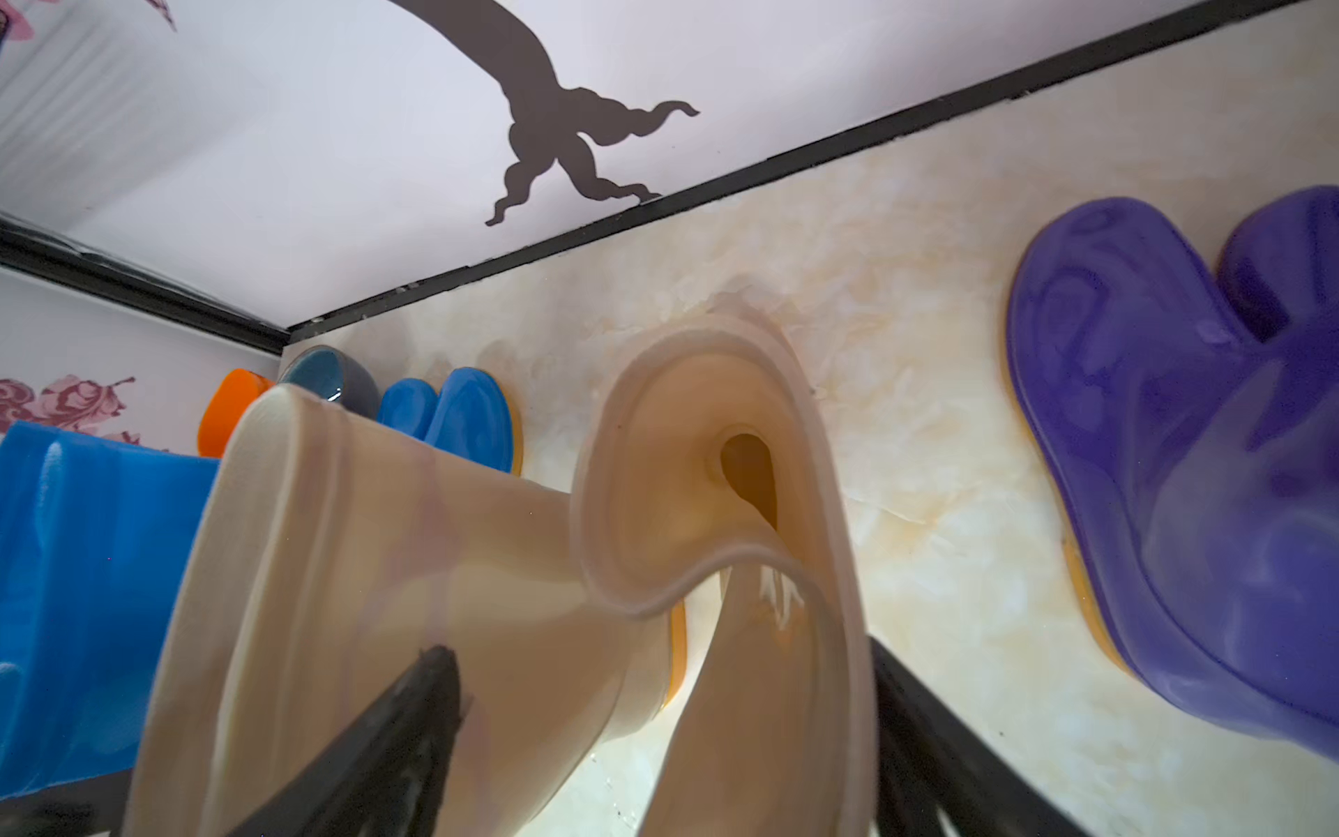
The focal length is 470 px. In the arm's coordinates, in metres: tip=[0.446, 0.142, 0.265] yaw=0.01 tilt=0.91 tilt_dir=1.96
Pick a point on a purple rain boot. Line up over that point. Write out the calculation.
Purple rain boot: at (1183, 420)
Spot straight below the gripper: (820, 618)
Gap right in the image ≈ 0.161 m
Gap up in the image ≈ 0.076 m
Image right, in the arm's axes = (cos(yaw), sin(yaw)) = (cos(0.01), sin(0.01)) = (1.000, 0.010)
Image up, in the arm's axes = (-sin(yaw), cos(yaw)) = (-0.010, 1.000)
Move = gap right × image right + gap up × image up = 0.161 × (1.000, 0.010) + 0.076 × (-0.010, 1.000) = (0.160, 0.078) m
New position = tip + move = (0.446, 0.142) + (0.160, 0.078) = (0.606, 0.220) m
Length of the move = √(0.160² + 0.078²) = 0.178 m
Lined up already (within 0.02 m)? 0.178 ≥ 0.02, so no
